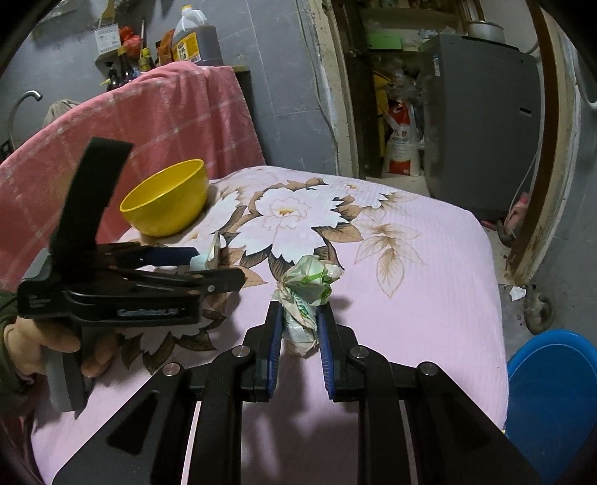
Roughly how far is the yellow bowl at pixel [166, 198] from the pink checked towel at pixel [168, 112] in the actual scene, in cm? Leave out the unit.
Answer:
22.8
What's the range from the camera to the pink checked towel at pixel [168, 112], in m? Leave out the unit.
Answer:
0.316
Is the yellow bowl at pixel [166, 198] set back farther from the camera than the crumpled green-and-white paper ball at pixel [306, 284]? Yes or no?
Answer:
Yes.
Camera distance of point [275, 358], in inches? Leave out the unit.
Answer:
3.1
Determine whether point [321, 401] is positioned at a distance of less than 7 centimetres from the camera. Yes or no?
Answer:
No.
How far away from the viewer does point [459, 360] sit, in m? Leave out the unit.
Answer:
0.089
